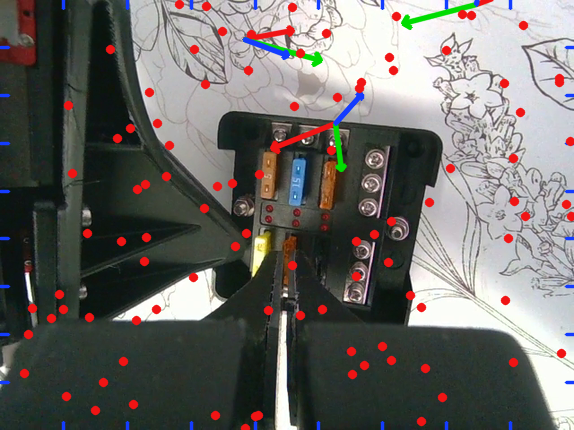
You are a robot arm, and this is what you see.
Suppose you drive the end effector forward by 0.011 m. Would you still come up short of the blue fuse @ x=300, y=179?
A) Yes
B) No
A
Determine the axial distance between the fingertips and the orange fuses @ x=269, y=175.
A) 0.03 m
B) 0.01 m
A
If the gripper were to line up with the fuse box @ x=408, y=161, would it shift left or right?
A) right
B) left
A
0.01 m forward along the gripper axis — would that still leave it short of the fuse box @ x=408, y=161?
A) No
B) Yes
B
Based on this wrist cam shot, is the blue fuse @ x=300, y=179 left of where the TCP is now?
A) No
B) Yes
A
